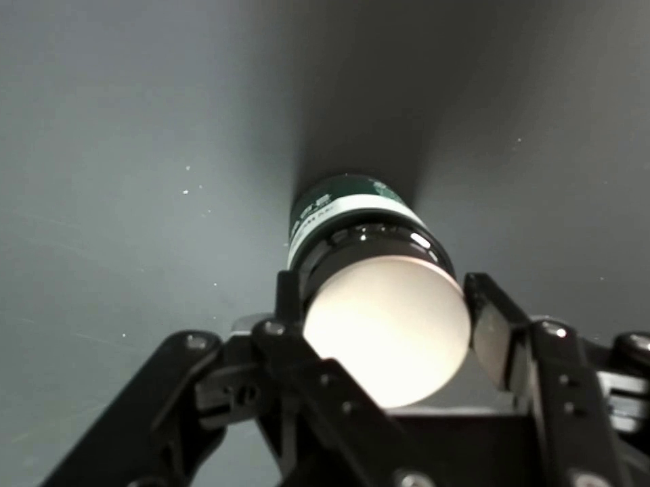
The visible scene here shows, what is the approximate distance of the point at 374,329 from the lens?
15.5 cm

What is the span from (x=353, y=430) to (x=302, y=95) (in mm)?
194

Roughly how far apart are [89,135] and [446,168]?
0.601 feet

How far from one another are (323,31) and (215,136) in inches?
2.87

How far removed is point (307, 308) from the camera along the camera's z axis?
6.07 inches

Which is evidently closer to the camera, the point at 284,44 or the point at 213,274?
the point at 284,44

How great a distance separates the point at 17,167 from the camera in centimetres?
24.6

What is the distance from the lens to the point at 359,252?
15.4 centimetres

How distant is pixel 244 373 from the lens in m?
0.114

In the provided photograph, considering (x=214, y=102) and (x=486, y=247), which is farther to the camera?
(x=486, y=247)

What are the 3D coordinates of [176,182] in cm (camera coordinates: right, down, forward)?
(-7.8, -3.2, 25.5)

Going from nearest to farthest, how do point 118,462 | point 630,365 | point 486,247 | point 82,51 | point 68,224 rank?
1. point 118,462
2. point 630,365
3. point 82,51
4. point 68,224
5. point 486,247

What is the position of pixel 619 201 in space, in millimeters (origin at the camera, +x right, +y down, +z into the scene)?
(158, -22, 278)

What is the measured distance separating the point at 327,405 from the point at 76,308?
235 mm

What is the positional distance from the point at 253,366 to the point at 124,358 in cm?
20.6

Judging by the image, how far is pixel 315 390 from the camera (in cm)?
9.2

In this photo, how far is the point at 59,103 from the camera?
0.779 ft

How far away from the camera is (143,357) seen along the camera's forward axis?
0.949 feet

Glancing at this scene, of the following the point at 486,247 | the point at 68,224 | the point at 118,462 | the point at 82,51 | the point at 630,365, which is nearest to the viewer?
the point at 118,462

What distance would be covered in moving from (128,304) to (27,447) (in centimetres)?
12.6

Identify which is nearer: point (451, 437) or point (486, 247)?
point (451, 437)

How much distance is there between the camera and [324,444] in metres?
0.084

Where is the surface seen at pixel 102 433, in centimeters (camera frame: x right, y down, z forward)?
(-3.9, 3.3, 8.5)
